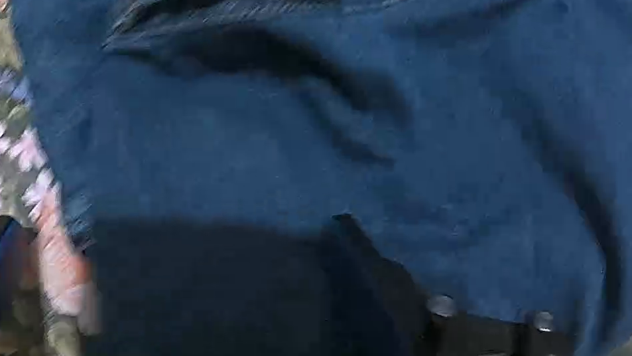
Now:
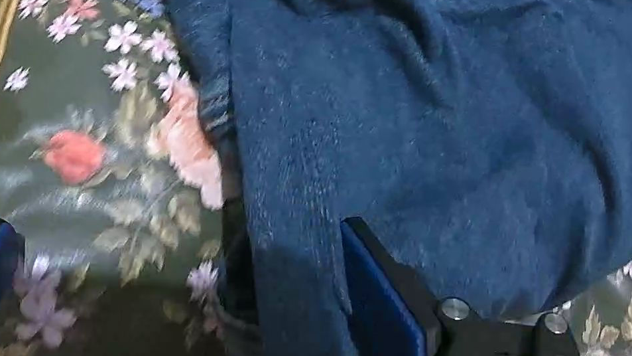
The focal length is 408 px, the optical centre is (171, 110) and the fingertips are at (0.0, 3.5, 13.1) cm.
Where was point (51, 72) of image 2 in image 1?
out of view
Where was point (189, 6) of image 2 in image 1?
[40, 108]
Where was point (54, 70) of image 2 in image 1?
out of view
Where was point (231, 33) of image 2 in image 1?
[90, 133]
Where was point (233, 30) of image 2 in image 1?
[93, 127]
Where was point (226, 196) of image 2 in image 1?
[106, 322]
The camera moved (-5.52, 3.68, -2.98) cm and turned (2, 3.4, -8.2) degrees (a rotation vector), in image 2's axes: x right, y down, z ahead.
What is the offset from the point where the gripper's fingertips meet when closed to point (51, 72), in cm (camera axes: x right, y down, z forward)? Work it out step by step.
Match in image 1: out of view, so can't triangulate
Depth: about 14.9 cm
Right of the camera: about -4.6 cm
Down from the camera: about -1.4 cm
From the fingertips = (right, down, depth) - fingertips = (-4.6, -1.4, 14.9) - (0.0, 3.5, 13.1) = (-4.6, -4.9, 1.8) cm
Between the fingers? no
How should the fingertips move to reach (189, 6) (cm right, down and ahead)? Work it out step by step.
Match in image 1: (40, 108)
Lens distortion: small
With the camera's turn undone = (40, 108) rotated by (-2, -3.4, 8.2) degrees = (14, 101)
Shift in x = 14 - 189 = -175 px
Pixels from centre = 14 - 171 = -157 px
Depth = (focal length * move right - pixels from centre * move ahead) / shift = (408 * (-5.52) - (-157) * (-2.98)) / (-175) = (-2252.16 - 467.86) / (-175) = -2720.02 / (-175) = 15.5 cm
Right of the camera = (x - centre x) * depth / focal length = (189 - 171) * 15.5 / 408 = 0.7 cm
Down from the camera = (y - centre y) * depth / focal length = (6 - 110) * 15.5 / 408 = -4.0 cm
From the fingertips = (right, down, depth) - fingertips = (0.7, -4.0, 15.5) - (0.0, 3.5, 13.1) = (0.7, -7.5, 2.4) cm
Between the fingers? no
